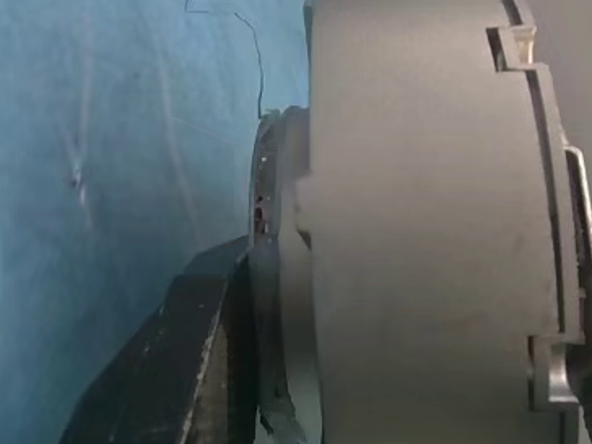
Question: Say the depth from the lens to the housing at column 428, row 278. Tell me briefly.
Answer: About 7.2 centimetres.

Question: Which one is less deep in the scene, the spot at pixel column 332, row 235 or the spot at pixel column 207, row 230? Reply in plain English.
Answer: The spot at pixel column 332, row 235, by the look of it.

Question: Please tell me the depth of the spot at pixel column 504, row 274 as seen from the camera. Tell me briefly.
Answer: 7.1 centimetres or so.

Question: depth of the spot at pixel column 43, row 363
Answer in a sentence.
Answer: I'd say 8.7 centimetres.

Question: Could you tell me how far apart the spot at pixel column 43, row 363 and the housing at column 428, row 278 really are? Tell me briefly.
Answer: Straight line: 5.2 centimetres.

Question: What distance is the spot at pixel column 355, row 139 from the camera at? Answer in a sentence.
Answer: The camera is 7.7 centimetres from the spot at pixel column 355, row 139.

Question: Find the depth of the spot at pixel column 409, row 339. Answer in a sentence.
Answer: It's roughly 7.2 centimetres from the lens.

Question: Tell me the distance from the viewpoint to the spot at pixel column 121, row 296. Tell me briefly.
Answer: About 10.7 centimetres from the camera.

